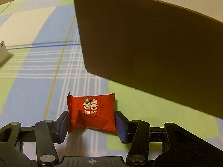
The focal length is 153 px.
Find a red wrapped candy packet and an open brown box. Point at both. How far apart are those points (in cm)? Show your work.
Red wrapped candy packet: at (91, 112), depth ≈ 13.3 cm
Open brown box: at (163, 43), depth ≈ 12.5 cm
Gap in the image plane ≈ 9.0 cm
Depth gap = 13.3 − 12.5 = 0.8 cm
Straight-line distance = √(gap in the image plane² + depth gap²) = √(9.0² + 0.8²) = 9.0 cm
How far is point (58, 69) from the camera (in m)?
0.23
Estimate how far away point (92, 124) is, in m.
0.14
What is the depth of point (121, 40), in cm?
14.7
